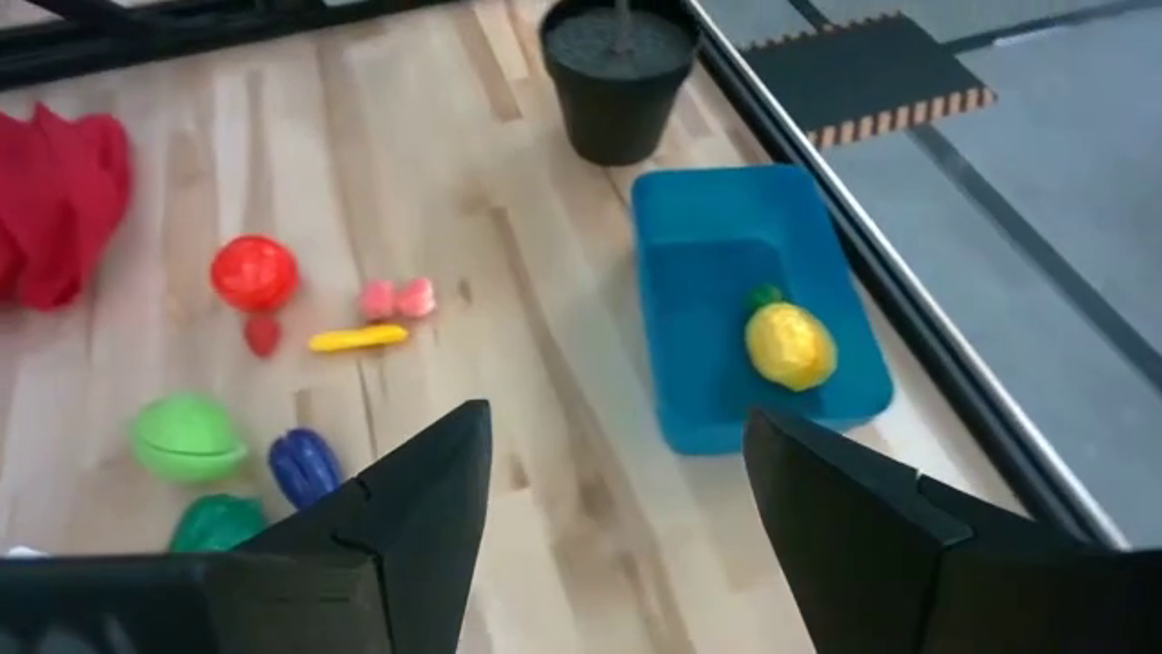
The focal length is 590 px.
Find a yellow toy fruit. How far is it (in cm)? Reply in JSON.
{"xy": [788, 338], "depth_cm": 35.7}
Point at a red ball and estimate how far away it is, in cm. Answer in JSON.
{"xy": [251, 269], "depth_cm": 39.5}
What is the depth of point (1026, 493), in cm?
34.2
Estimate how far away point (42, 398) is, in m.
0.385
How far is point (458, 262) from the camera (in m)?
0.442
